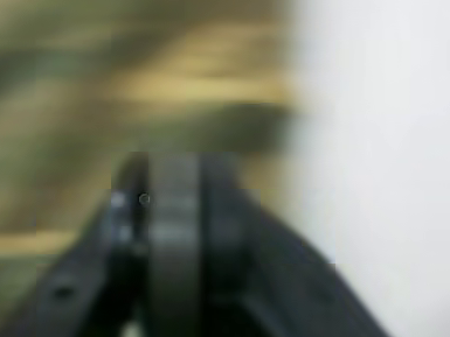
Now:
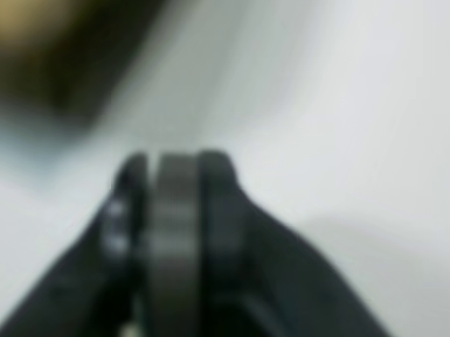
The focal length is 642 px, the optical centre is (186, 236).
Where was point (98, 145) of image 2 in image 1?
out of view
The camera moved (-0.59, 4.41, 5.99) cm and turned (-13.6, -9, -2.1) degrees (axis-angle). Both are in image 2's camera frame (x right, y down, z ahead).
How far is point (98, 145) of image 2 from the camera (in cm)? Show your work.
Match in image 1: out of view, so can't triangulate
Depth: about 18.5 cm
